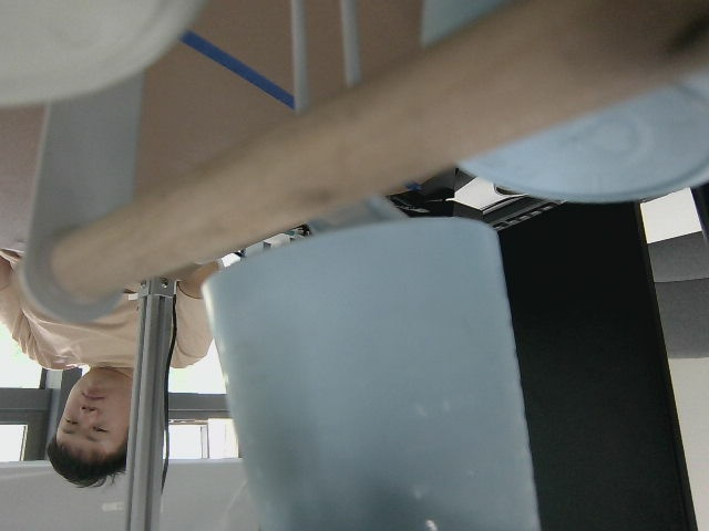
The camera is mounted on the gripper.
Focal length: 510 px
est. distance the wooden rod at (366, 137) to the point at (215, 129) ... 32.0cm.
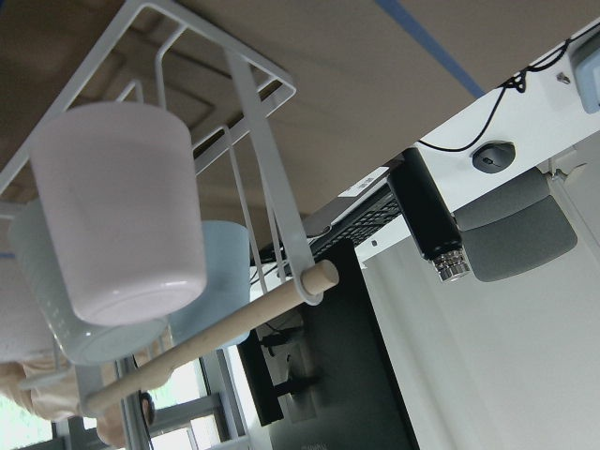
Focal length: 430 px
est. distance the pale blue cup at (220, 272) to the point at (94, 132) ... 14.6cm.
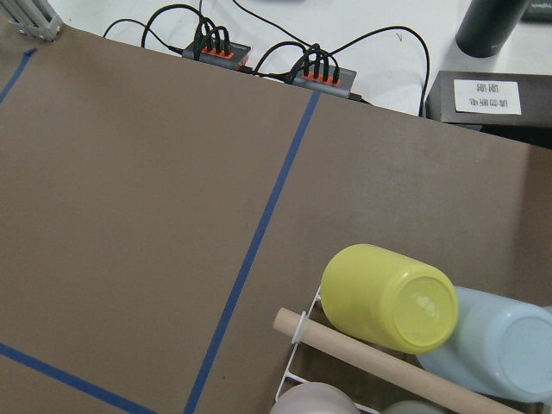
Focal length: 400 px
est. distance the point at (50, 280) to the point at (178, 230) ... 15.0cm.
